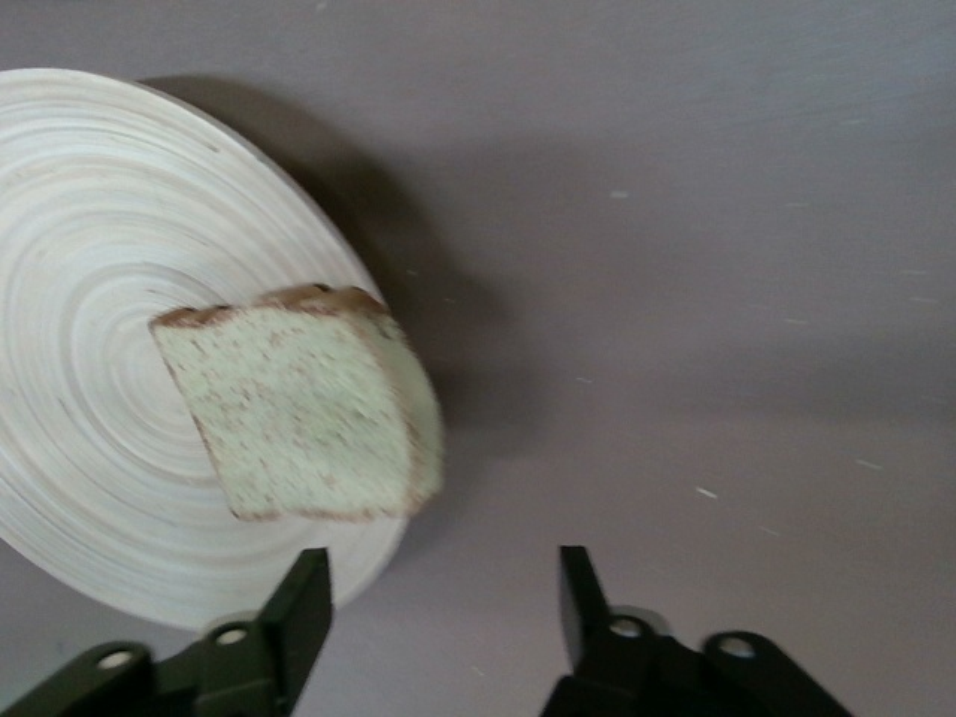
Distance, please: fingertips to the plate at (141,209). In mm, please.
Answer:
217 millimetres
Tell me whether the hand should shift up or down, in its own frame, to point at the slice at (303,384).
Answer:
up
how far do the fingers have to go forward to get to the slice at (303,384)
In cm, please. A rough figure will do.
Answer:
9 centimetres
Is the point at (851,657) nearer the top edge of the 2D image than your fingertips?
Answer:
no
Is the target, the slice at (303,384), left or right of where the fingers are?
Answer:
left
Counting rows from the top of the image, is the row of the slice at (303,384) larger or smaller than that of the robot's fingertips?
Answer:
smaller
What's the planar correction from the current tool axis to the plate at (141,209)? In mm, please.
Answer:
left: 144 millimetres, then up: 117 millimetres
